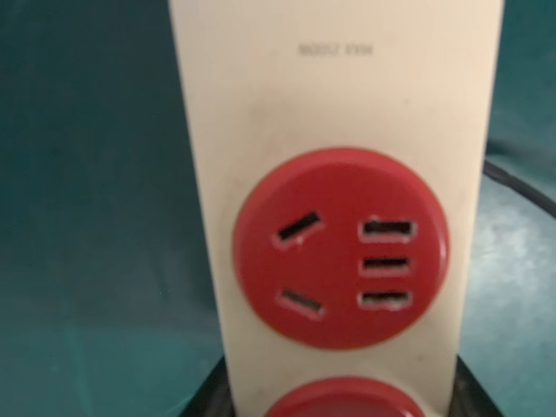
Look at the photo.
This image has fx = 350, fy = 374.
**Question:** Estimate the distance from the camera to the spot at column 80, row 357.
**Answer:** 116 millimeters.

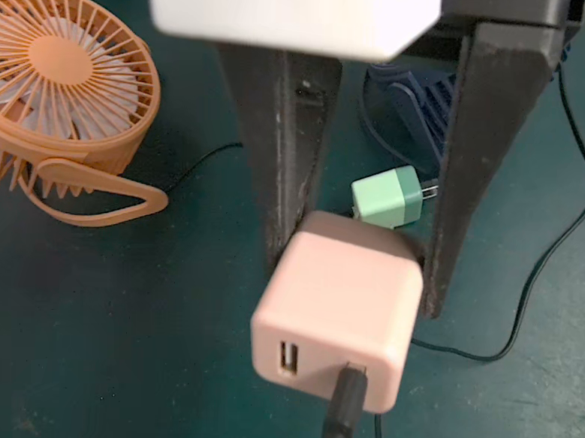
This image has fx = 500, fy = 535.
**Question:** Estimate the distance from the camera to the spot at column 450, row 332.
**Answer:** 333 millimeters.

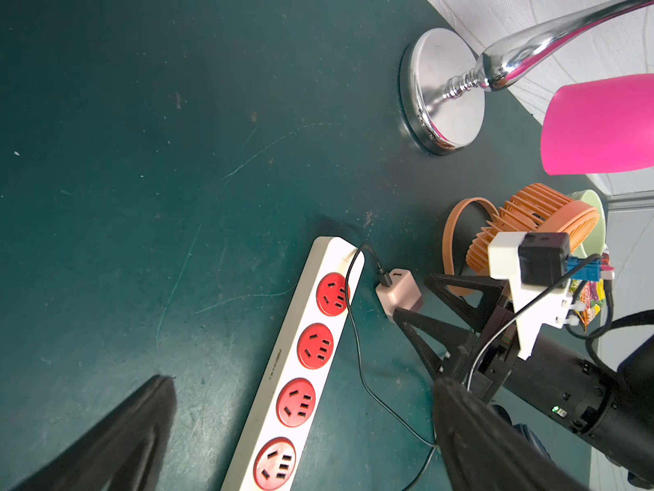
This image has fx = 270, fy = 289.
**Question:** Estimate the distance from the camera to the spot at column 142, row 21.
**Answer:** 192 millimeters.

